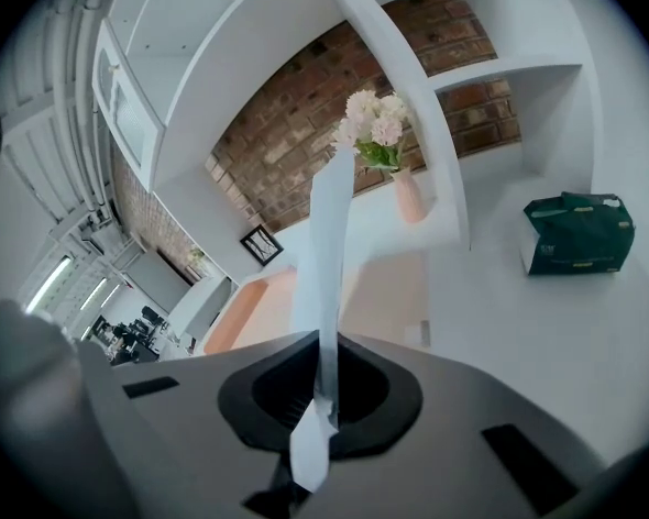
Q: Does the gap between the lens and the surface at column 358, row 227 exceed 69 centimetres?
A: No.
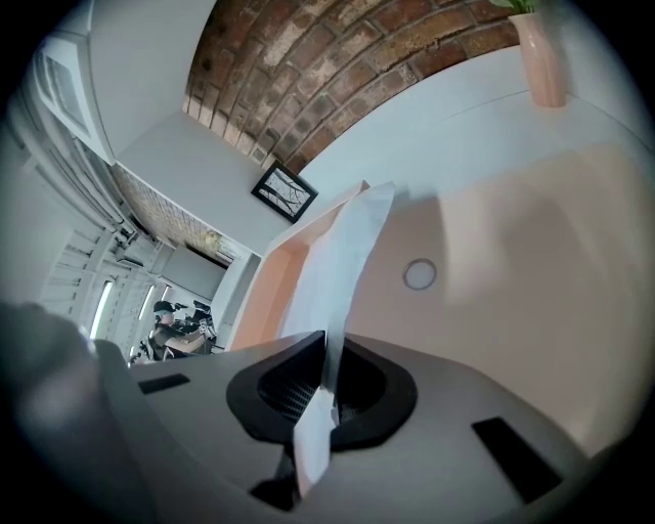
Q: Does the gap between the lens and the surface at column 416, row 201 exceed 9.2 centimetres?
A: Yes.
